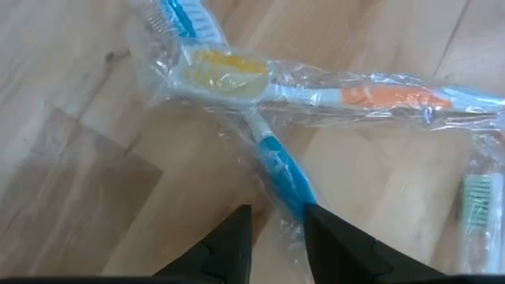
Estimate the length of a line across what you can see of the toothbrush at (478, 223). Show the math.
Actual size ≈ 1.9 cm
Opposite edges: (461, 223), (500, 223)
Apparent size = 500 - 461 = 39 px
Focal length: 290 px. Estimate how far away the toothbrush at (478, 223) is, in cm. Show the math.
Distance from the camera = focal length · actual size / apparent size = 290 · 1.9 / 39 = 14.1 cm
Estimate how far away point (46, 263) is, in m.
0.088
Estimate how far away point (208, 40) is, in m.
0.108
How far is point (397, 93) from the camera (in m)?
0.141
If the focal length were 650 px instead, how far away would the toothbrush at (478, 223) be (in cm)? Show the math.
Distance from the camera = focal length · actual size / apparent size = 650 · 1.9 / 39 = 31.7 cm
